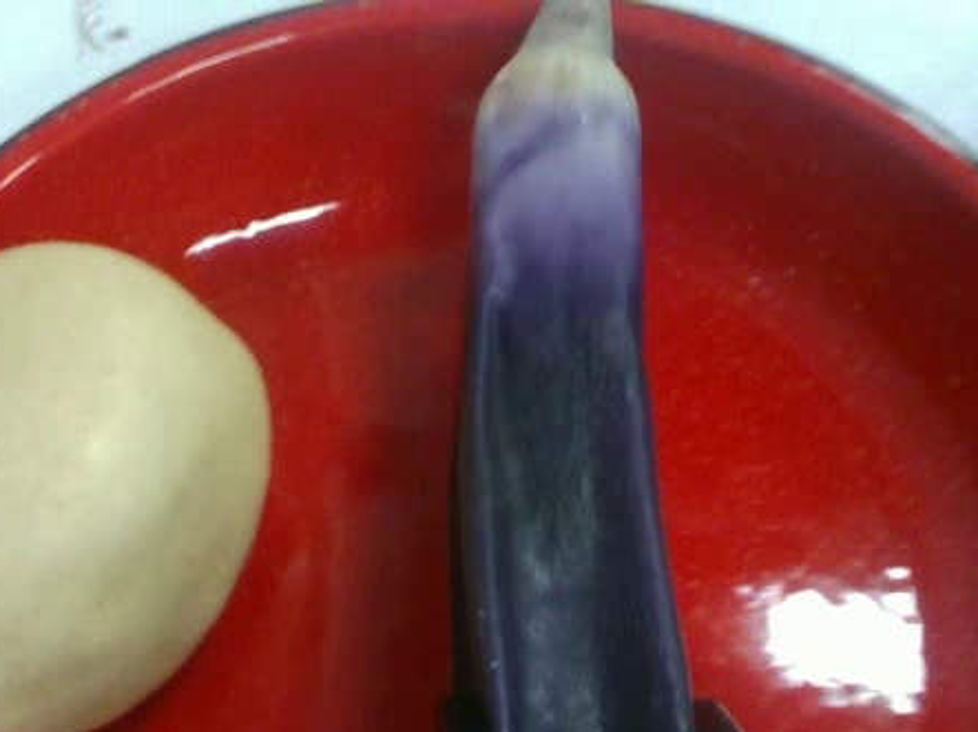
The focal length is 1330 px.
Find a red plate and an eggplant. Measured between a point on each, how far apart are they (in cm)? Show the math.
Red plate: at (888, 399), depth ≈ 25.3 cm
Eggplant: at (569, 534), depth ≈ 18.1 cm
Gap across the image ≈ 7.5 cm
Depth gap = 25.3 - 18.1 = 7.2 cm
Straight-line distance = √(gap across the image² + depth gap²) = √(7.5² + 7.2²) = 10.4 cm
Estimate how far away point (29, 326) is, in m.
0.21
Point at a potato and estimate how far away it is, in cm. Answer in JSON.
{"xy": [16, 509], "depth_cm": 19.5}
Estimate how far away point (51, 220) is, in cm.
26.4
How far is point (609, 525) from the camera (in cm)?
18.1
